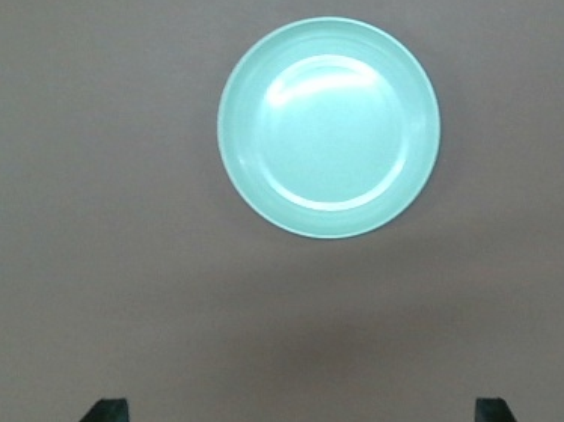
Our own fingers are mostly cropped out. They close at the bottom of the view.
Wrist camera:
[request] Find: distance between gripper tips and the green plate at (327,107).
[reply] Measured from the fingertips, the green plate at (327,107) is 39.9 cm away.
